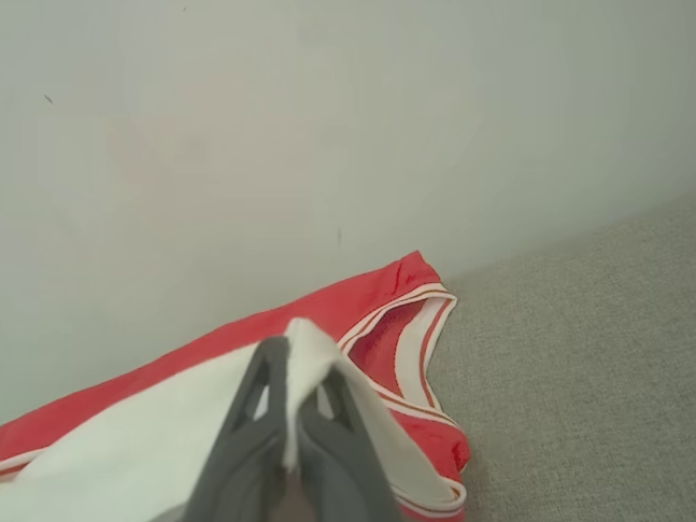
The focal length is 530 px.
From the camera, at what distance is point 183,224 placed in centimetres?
51.7

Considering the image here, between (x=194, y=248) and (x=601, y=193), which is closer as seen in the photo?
(x=601, y=193)

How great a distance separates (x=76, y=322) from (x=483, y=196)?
469 millimetres

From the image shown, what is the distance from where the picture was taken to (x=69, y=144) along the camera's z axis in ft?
1.580

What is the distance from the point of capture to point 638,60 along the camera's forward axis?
1.358 feet

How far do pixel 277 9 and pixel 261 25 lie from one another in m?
0.017

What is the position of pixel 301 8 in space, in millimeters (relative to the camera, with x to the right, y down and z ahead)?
(-36, -192, 410)

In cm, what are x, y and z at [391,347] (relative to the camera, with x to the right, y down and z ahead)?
(2.5, 5.0, 30.9)

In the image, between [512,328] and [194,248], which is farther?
[194,248]

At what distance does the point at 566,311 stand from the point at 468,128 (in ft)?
0.724

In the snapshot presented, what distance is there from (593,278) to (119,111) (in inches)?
15.75

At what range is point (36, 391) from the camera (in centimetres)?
66.3

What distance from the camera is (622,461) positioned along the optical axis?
0.197 meters

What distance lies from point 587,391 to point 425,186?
280 millimetres

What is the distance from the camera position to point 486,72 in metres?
0.426

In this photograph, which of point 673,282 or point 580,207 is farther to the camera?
point 580,207

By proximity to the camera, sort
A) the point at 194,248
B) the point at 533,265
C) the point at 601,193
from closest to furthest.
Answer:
the point at 533,265, the point at 601,193, the point at 194,248

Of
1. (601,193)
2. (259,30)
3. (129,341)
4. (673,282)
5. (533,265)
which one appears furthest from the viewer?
(129,341)

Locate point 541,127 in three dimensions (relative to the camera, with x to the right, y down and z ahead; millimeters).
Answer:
(156, -107, 445)

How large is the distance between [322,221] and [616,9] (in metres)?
0.281

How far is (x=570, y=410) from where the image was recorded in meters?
0.224

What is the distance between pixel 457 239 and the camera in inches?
19.81

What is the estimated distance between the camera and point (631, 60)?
0.414 metres
